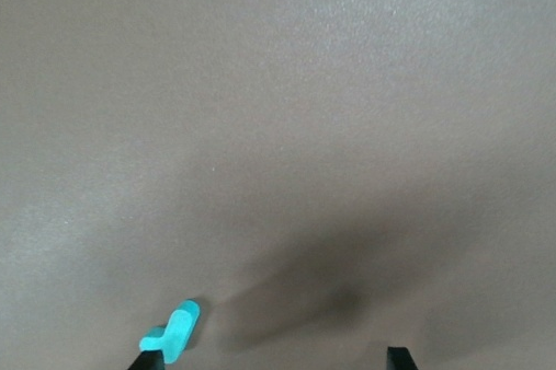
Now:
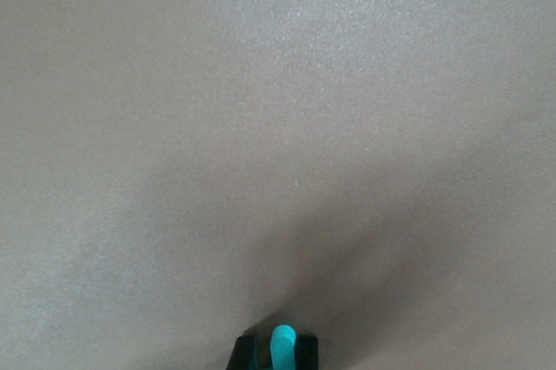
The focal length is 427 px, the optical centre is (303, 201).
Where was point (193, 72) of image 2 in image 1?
[133, 50]
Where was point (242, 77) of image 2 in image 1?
[177, 61]
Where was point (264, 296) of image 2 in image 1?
[174, 266]
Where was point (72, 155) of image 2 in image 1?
[17, 109]
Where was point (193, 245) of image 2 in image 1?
[115, 209]
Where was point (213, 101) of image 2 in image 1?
[148, 79]
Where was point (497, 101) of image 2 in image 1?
[409, 123]
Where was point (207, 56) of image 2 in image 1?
[148, 37]
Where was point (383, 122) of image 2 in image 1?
[300, 124]
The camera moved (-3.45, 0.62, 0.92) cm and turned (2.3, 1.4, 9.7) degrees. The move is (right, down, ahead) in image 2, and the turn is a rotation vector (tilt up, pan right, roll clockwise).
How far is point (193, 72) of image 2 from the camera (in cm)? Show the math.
In image 1: (133, 50)
Lens distortion: small
Corrected for the turn = (133, 50) rotated by (-2.3, -1.4, -9.7) degrees = (101, 99)
Parallax in x = 101 - 193 = -92 px
Pixels from centre = 101 - 303 = -202 px
Depth = (focal length * move right - pixels from centre * move ahead) / parallax = (427 * (-3.45) - (-202) * 0.92) / (-92) = (-1473.15 - (-185.84)) / (-92) = -1287.31 / (-92) = 14.0 cm
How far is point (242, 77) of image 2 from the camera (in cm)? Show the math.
In image 1: (177, 61)
Lens distortion: small
Corrected for the turn = (177, 61) rotated by (-2.3, -1.4, -9.7) degrees = (147, 103)
Parallax in x = 147 - 242 = -95 px
Pixels from centre = 147 - 303 = -156 px
Depth = (focal length * move right - pixels from centre * move ahead) / parallax = (427 * (-3.45) - (-156) * 0.92) / (-95) = (-1473.15 - (-143.52)) / (-95) = -1329.63 / (-95) = 14.0 cm
